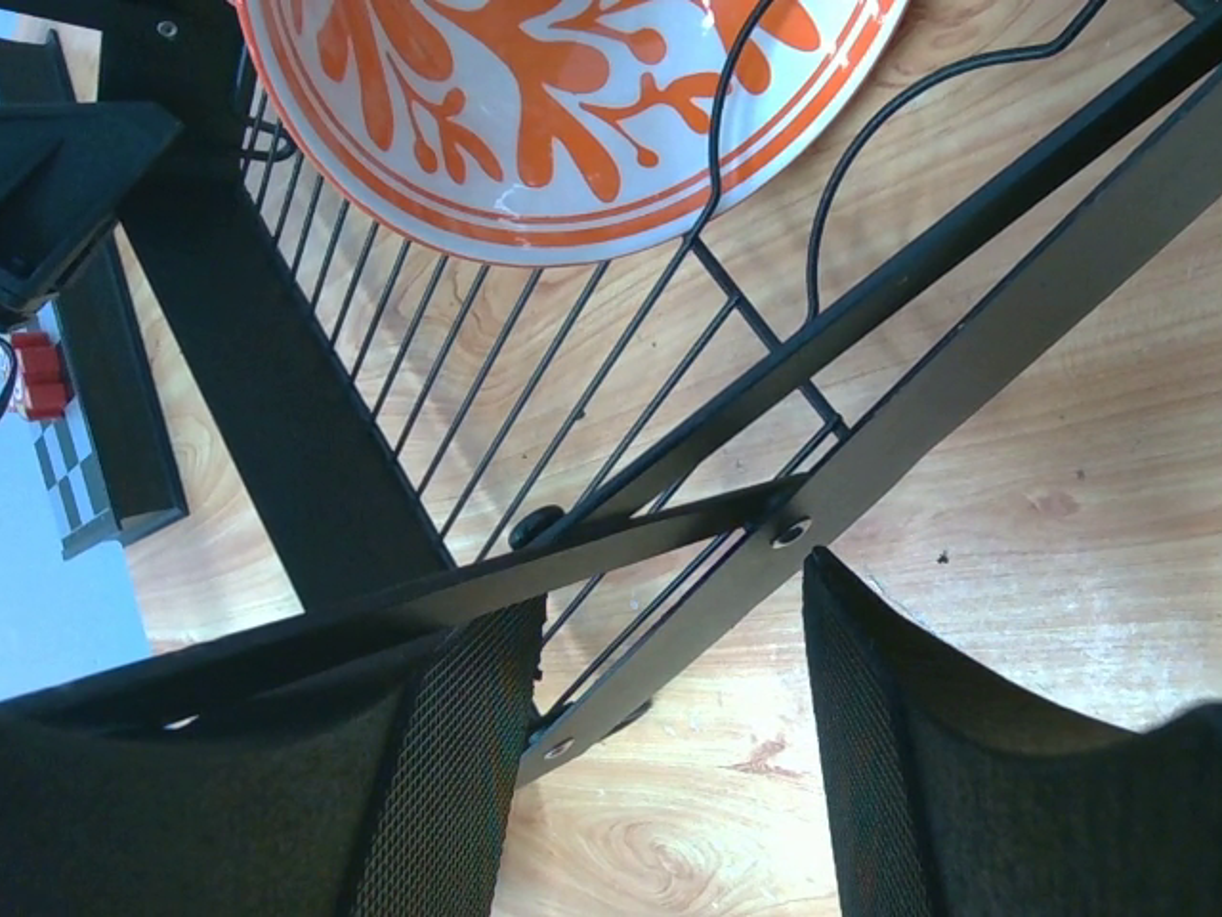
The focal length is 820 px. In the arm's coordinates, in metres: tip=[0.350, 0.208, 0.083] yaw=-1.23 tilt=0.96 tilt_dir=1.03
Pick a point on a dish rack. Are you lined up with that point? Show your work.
Dish rack: pixel (430, 383)
Where the gripper would land if it went straight down: (860, 500)
Gap right in the picture ≈ -0.179 m
Gap up in the picture ≈ 0.016 m
Picture right, in the arm's axes = (cos(yaw), sin(yaw)) = (cos(-1.23), sin(-1.23)) = (0.334, -0.942)
Picture up, in the arm's axes = (-sin(yaw), cos(yaw)) = (0.942, 0.334)
Move = gap right · picture right + gap up · picture up = -0.179 · (0.334, -0.942) + 0.016 · (0.942, 0.334) = (-0.045, 0.174) m
New position = tip + move = (0.350, 0.208) + (-0.045, 0.174) = (0.305, 0.382) m
Distance to move = √((-0.045)² + 0.174²) = 0.180 m
Lined up (within 0.02 m)? 0.180 ≥ 0.02, so no
